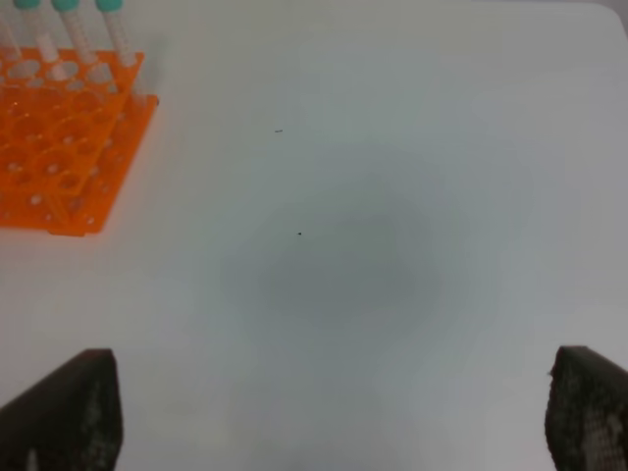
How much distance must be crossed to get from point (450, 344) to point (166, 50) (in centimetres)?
40.9

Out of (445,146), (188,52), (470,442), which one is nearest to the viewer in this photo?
(470,442)

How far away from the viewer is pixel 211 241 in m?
0.457

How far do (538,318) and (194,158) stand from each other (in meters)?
0.301

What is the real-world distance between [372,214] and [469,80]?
0.632 ft

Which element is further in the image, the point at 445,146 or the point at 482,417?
the point at 445,146

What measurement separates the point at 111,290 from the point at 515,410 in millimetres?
284

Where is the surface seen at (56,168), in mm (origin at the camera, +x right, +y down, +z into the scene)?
(-188, -49, 436)

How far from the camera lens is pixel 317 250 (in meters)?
0.450

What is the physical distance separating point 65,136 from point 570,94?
0.438 meters

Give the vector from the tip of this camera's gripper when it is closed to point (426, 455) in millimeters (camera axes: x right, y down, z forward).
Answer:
(63, 100, 236)

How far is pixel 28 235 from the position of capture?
460mm

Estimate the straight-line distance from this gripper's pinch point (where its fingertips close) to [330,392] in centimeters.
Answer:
26.9

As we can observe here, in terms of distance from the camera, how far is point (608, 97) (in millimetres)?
553

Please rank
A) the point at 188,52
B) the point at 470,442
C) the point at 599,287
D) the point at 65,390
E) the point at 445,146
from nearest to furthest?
the point at 65,390 → the point at 470,442 → the point at 599,287 → the point at 445,146 → the point at 188,52

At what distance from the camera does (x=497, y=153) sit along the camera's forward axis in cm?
51.0

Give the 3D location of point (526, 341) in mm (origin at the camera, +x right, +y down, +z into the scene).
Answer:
(140, 71, 402)

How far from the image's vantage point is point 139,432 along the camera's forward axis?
0.366 meters

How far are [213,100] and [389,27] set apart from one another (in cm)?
20.6

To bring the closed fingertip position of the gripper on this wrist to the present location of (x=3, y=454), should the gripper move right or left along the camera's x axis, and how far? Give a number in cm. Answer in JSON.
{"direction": "left", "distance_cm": 4.4}

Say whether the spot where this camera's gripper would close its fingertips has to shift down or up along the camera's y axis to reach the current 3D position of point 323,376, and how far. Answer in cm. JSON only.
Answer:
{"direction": "down", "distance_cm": 6.1}

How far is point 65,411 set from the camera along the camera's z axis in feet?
0.314

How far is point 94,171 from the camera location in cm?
47.0

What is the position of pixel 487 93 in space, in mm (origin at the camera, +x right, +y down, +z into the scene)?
(159, -132, 558)

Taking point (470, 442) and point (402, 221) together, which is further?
point (402, 221)

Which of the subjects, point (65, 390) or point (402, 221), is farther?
point (402, 221)

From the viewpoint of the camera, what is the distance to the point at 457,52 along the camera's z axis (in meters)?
0.598
